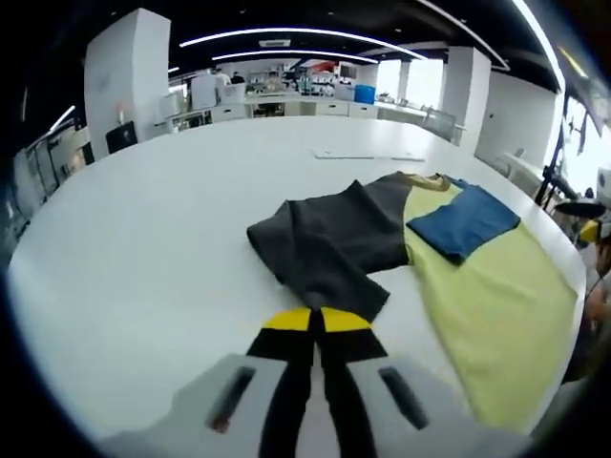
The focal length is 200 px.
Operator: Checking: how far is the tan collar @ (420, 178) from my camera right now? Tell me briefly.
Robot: Maybe 34.0 centimeters.
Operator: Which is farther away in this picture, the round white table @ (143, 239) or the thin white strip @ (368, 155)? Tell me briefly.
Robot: The more distant is the thin white strip.
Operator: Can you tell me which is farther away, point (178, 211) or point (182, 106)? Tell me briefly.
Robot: The farther one is point (182, 106).
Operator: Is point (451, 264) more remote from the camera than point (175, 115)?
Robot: Nope.
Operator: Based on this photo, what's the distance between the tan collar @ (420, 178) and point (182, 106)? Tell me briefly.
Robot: Close to 267.8 centimeters.
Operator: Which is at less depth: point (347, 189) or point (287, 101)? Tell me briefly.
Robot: Going with point (347, 189).
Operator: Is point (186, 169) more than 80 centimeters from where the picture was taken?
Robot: Nope.
